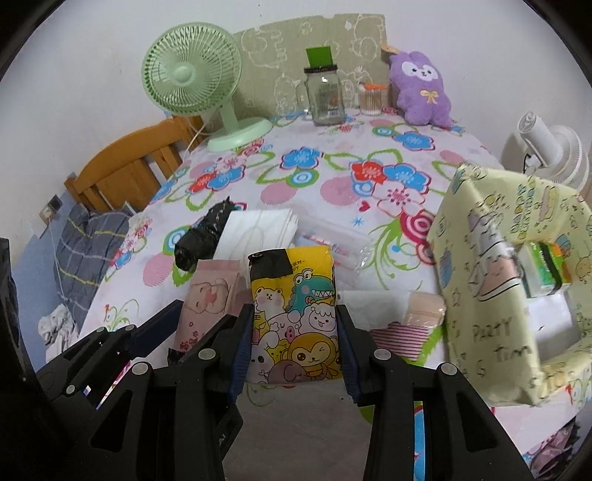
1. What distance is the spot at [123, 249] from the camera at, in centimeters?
31.9cm
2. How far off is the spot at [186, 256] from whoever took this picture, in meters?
0.221m
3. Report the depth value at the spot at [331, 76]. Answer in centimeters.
35.1cm
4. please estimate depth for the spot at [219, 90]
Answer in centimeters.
34.0cm
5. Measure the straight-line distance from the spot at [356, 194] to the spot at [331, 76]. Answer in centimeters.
29.1cm
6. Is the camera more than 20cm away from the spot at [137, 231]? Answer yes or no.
Yes
